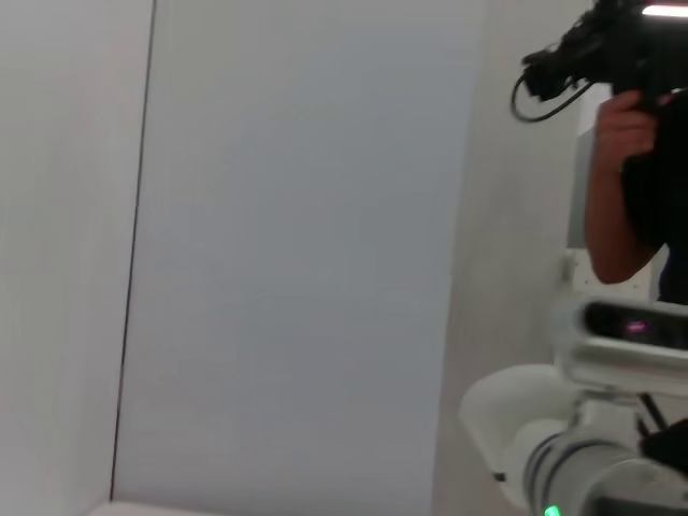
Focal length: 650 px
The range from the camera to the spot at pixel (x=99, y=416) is 719 mm.
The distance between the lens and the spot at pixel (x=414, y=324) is 764 mm.
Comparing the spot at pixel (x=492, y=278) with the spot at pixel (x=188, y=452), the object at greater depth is the spot at pixel (x=492, y=278).
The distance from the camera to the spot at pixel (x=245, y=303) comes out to 753 mm.
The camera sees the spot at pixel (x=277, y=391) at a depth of 760 mm.
